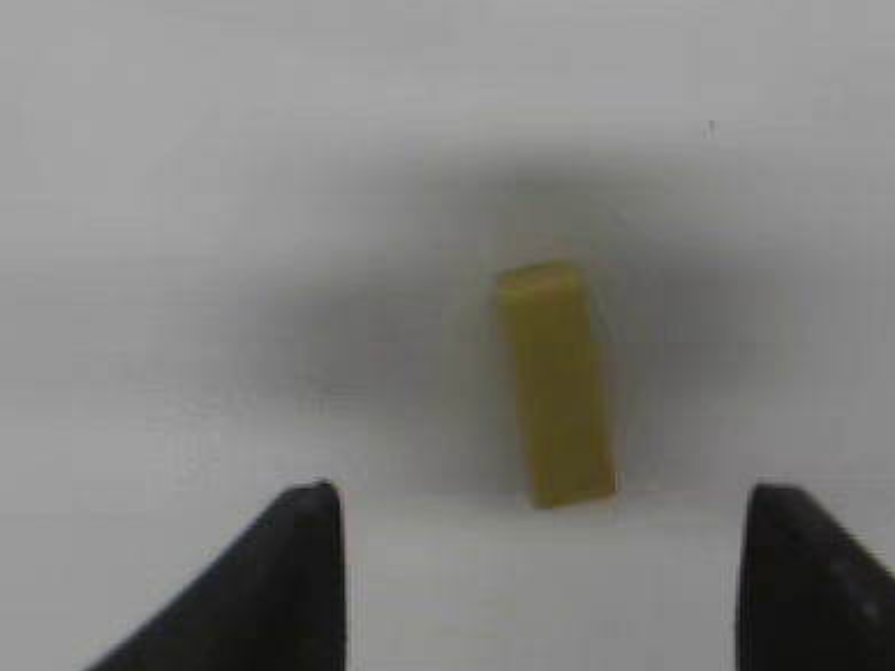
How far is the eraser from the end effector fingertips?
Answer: 4.7 cm
